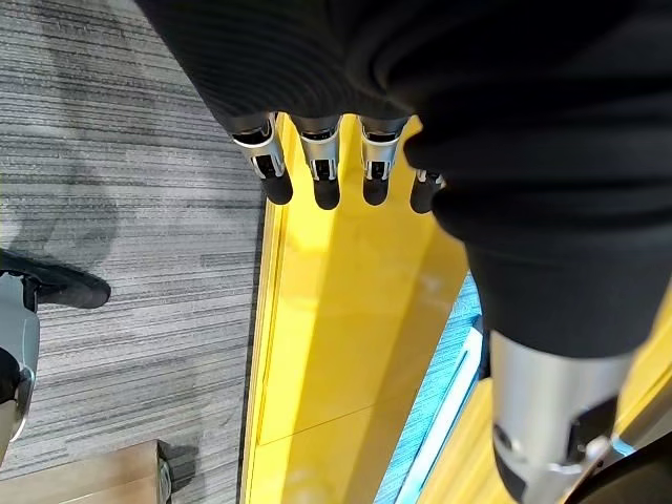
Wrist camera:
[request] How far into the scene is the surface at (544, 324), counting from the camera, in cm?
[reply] 6.2 cm
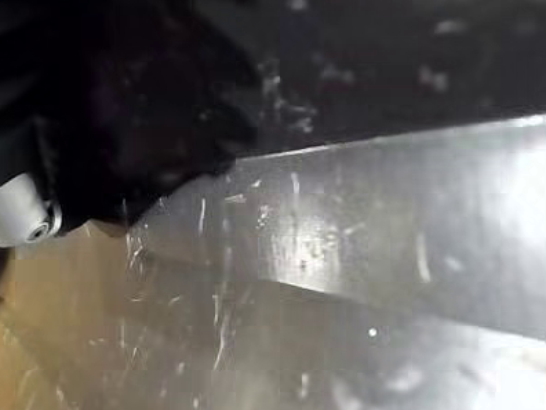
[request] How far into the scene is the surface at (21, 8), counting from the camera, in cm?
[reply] 6.0 cm
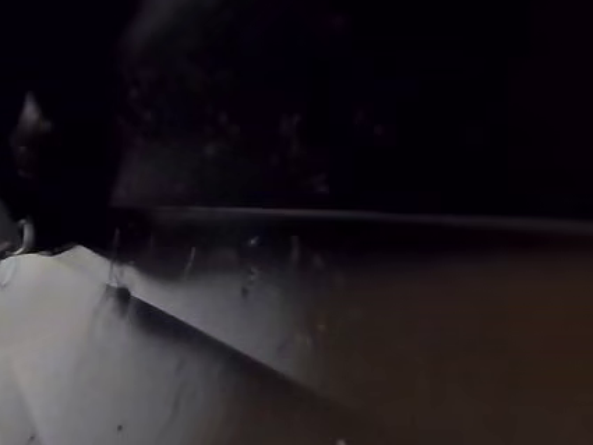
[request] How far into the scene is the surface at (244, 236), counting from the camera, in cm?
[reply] 7.3 cm
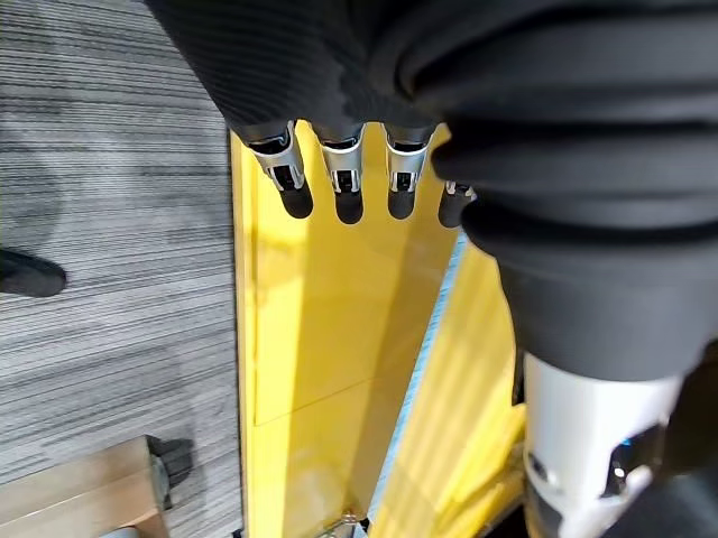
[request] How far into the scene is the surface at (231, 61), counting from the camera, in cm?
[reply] 6.9 cm
